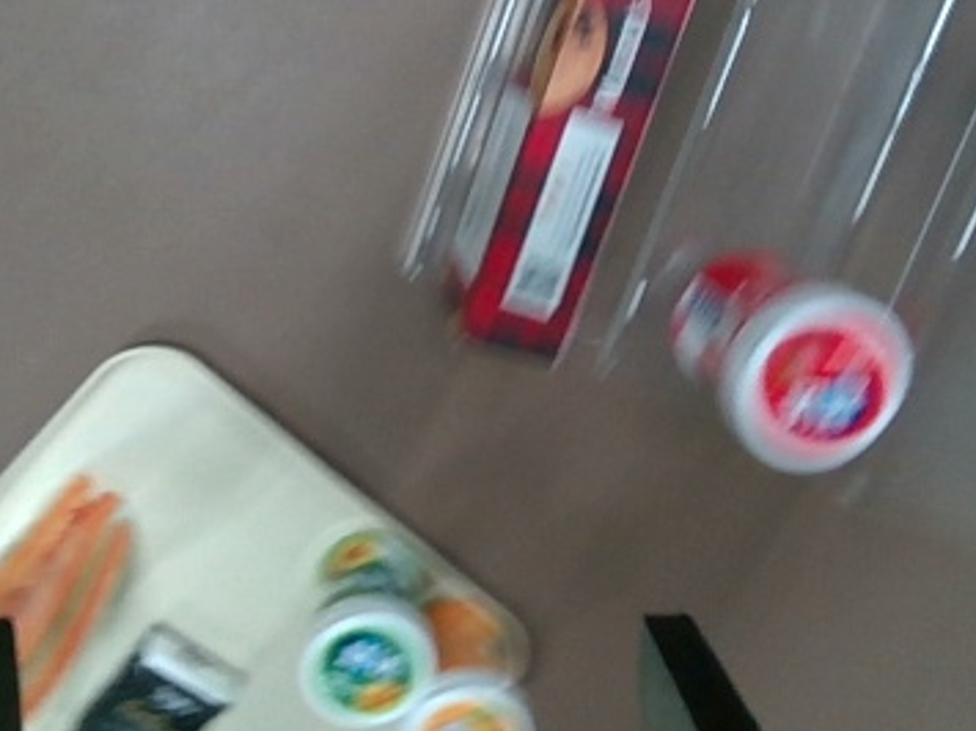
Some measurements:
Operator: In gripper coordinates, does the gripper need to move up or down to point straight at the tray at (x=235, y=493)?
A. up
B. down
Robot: B.
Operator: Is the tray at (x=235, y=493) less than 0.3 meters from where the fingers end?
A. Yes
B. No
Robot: B.
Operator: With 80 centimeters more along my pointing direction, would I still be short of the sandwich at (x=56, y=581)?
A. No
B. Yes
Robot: A.
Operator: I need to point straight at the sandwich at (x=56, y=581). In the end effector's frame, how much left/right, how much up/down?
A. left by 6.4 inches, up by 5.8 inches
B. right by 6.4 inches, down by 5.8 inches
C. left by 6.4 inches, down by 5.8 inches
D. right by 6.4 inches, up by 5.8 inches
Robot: C.
